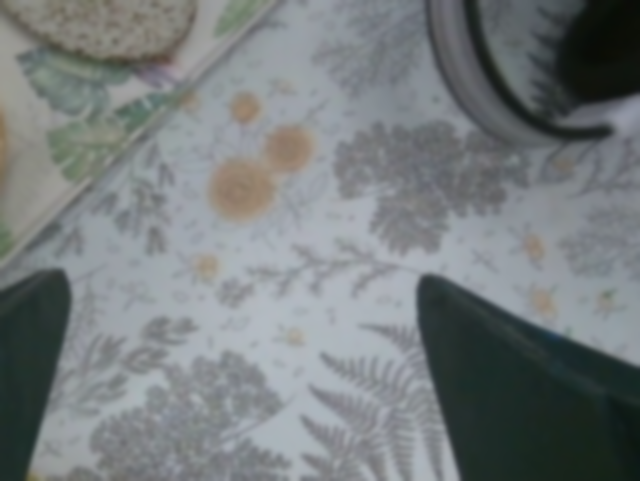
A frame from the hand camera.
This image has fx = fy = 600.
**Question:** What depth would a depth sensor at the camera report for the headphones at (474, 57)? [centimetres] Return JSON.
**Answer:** {"answer_cm": 31.5}

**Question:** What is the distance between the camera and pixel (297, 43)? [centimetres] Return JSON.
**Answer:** {"answer_cm": 39.3}

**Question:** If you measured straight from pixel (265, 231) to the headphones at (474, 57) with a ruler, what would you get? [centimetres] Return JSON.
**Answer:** {"answer_cm": 15.3}

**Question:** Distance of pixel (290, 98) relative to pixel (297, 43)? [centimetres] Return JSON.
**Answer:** {"answer_cm": 4.0}

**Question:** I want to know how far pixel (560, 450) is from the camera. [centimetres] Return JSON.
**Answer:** {"answer_cm": 8.8}

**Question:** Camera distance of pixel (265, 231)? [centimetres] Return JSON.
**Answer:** {"answer_cm": 36.5}

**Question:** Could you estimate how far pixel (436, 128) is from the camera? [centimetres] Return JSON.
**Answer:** {"answer_cm": 40.0}

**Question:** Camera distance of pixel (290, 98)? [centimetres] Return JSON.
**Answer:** {"answer_cm": 38.5}

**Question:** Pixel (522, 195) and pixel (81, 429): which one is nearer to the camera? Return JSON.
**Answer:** {"answer": "pixel (81, 429)"}

